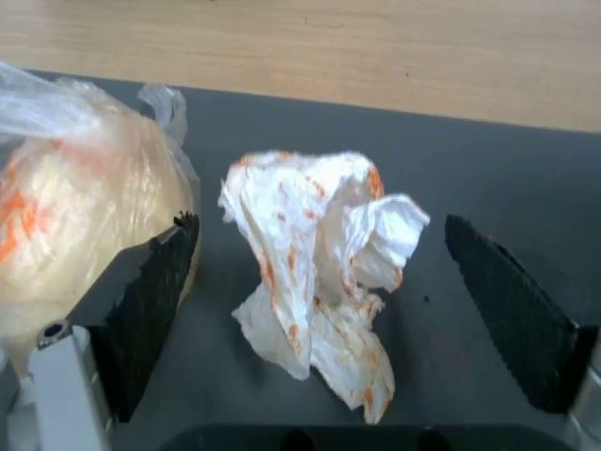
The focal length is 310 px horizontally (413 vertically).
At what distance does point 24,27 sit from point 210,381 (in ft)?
0.94

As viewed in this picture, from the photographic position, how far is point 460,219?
0.12 metres

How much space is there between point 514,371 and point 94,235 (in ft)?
0.43

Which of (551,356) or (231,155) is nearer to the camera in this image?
(551,356)

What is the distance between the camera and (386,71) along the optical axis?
0.812 ft

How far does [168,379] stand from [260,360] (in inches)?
1.37

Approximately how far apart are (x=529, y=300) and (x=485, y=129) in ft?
0.52

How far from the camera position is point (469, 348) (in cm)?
12.9

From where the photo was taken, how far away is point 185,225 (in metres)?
0.12

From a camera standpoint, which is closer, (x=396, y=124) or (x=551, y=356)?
(x=551, y=356)

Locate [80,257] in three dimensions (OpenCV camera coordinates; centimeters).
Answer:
(-7.1, 0.7, 9.8)

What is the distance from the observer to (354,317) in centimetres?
12.0

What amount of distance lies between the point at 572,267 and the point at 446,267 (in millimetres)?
66

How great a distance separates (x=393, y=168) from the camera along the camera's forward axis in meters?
0.18

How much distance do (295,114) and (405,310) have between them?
12.0 cm

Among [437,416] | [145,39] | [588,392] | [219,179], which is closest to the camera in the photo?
[588,392]

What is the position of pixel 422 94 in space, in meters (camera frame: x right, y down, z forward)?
(0.093, -0.076, 0.233)

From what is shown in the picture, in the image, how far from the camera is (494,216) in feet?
0.55

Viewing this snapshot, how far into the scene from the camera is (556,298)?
0.245 ft

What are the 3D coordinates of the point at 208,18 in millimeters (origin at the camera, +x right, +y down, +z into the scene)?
(-85, -143, 278)

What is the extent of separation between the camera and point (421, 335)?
0.429 ft

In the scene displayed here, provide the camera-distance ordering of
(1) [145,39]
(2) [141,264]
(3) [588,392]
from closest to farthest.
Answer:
(3) [588,392] → (2) [141,264] → (1) [145,39]

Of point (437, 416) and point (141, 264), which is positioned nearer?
point (141, 264)
